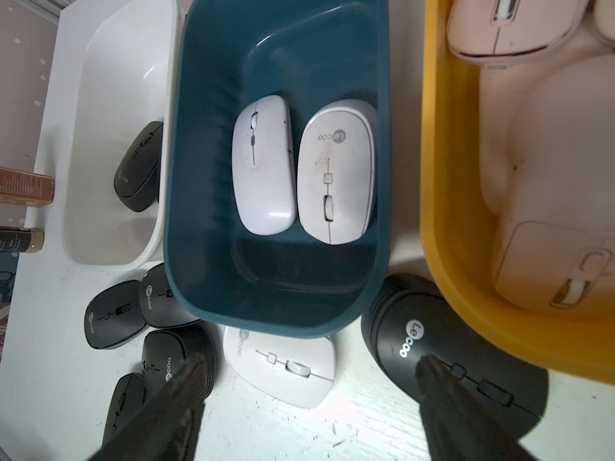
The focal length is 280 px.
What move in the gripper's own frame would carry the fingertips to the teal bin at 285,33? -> Left by 26 mm; up by 112 mm; forward by 229 mm
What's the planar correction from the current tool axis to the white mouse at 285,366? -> Left by 19 mm; down by 87 mm
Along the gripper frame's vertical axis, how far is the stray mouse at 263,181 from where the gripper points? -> Up by 11 mm
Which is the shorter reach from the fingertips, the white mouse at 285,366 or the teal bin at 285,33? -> The white mouse
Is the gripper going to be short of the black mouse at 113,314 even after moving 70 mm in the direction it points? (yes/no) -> Yes
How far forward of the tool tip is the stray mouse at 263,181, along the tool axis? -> 142 mm
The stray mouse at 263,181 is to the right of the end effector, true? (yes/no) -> No
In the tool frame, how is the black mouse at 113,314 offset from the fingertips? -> Left by 210 mm; down by 132 mm; forward by 150 mm
